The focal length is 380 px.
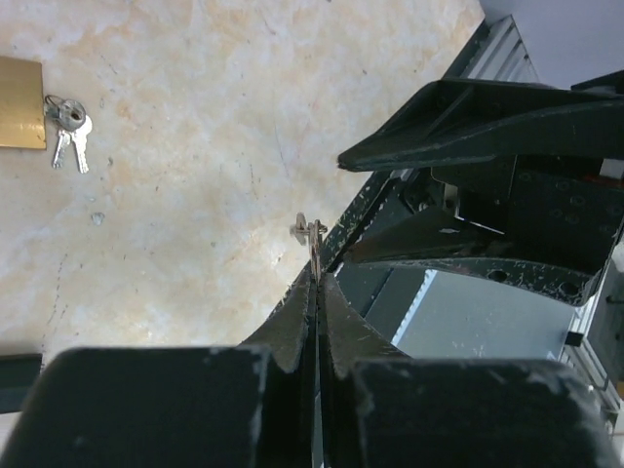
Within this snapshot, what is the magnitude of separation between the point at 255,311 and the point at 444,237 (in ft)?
0.663

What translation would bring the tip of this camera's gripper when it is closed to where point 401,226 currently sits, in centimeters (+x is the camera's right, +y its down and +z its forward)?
(4.8, -2.4, 7.3)

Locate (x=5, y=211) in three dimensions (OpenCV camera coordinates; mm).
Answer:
(-204, -15, 246)

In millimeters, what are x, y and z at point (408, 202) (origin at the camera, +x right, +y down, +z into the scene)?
(109, -39, 456)

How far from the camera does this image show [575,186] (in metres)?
0.176

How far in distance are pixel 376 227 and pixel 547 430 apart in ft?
1.340

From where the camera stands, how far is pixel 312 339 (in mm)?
88

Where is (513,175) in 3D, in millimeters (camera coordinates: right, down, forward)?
(101, -30, 196)

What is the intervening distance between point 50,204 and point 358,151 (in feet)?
0.722

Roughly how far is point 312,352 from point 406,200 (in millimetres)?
394

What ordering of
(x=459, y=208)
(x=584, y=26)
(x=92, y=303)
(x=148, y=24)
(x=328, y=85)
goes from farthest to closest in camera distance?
(x=584, y=26) > (x=328, y=85) > (x=148, y=24) > (x=92, y=303) > (x=459, y=208)

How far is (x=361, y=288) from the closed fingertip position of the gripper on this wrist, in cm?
27.8

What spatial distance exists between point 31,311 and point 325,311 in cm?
24.7

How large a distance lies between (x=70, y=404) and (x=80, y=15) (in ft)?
1.085

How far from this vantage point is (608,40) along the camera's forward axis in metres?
0.552

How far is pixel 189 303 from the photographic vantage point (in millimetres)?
315

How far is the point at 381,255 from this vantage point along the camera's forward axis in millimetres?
199

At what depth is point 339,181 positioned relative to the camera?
408mm

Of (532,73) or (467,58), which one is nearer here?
(467,58)

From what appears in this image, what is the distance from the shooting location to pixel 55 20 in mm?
262

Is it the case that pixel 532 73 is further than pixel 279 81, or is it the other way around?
pixel 532 73

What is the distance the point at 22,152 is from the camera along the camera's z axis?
251 millimetres

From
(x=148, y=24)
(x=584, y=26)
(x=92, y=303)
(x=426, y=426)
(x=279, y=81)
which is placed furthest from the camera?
(x=584, y=26)

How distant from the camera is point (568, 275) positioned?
0.182 meters

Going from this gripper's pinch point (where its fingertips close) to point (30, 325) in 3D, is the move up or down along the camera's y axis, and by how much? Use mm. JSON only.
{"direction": "down", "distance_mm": 42}

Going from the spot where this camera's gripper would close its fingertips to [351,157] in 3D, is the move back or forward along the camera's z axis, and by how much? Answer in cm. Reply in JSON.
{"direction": "forward", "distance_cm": 2.4}
